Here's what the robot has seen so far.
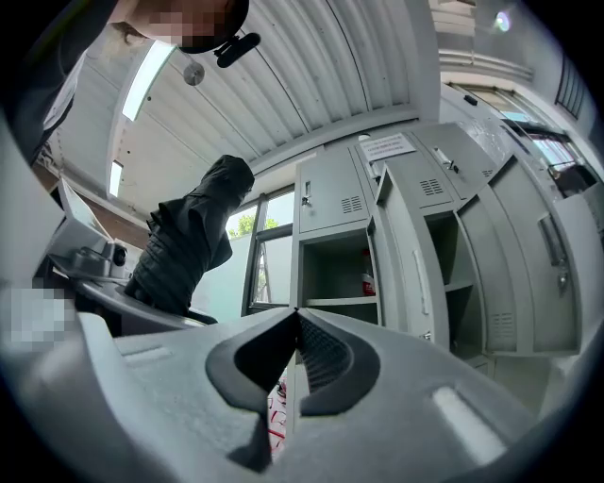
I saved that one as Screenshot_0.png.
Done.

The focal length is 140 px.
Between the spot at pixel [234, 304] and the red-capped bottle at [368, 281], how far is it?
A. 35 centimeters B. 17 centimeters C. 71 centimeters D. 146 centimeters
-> D.
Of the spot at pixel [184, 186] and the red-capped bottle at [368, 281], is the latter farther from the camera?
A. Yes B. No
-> B.
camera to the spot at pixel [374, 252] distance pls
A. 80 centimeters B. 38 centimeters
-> B.
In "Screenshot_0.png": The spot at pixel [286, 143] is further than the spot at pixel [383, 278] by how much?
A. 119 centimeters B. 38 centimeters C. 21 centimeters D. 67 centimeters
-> A.
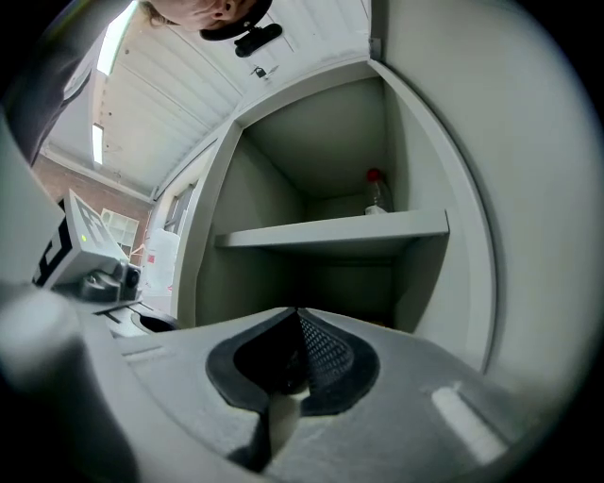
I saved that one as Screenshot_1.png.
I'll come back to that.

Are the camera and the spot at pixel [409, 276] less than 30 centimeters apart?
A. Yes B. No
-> A.
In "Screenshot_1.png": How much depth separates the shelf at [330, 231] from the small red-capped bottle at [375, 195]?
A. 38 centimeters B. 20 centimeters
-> B.
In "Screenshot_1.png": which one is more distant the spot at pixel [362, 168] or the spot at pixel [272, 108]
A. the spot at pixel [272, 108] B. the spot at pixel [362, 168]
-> B.
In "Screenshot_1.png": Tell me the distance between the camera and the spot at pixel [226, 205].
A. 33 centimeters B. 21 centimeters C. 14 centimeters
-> B.
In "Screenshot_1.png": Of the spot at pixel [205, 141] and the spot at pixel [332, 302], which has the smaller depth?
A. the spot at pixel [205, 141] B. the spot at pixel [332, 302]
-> B.
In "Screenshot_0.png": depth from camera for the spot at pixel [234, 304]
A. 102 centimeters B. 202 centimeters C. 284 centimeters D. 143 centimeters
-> D.
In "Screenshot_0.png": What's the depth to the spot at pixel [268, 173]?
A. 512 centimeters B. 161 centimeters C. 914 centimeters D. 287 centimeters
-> B.
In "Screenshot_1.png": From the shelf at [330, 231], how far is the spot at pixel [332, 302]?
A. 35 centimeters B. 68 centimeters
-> A.
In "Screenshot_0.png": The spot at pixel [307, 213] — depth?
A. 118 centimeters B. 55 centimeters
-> B.
